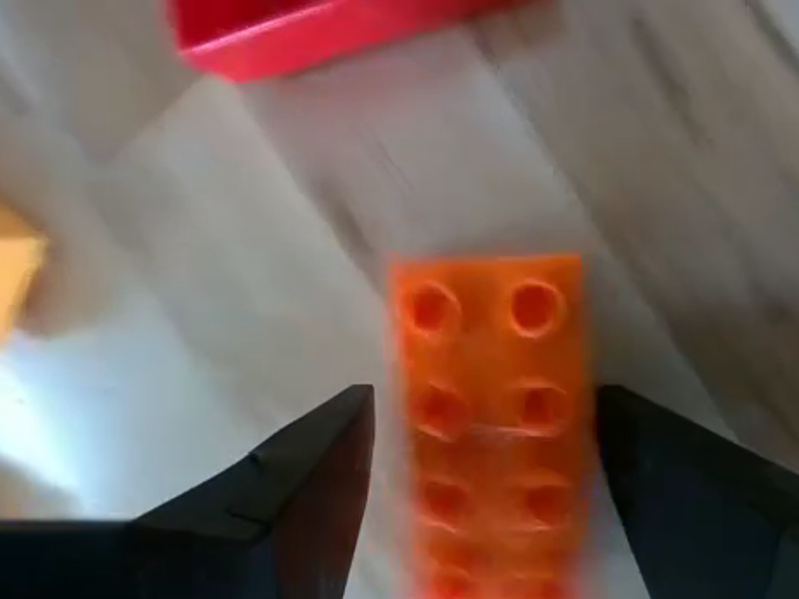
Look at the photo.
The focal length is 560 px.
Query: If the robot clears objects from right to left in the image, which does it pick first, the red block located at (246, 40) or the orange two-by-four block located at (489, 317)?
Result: The orange two-by-four block.
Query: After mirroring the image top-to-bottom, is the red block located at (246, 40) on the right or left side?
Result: Left.
